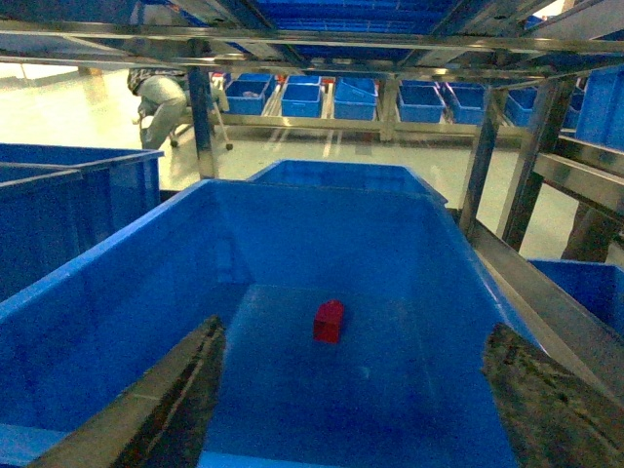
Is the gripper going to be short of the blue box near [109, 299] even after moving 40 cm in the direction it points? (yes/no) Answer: no
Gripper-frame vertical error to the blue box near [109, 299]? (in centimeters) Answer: down: 13 cm
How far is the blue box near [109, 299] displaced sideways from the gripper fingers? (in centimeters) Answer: left: 19 cm
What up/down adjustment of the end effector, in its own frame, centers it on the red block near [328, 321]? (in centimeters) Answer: down: 26 cm
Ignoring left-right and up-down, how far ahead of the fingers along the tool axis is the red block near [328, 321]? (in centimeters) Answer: 30 cm
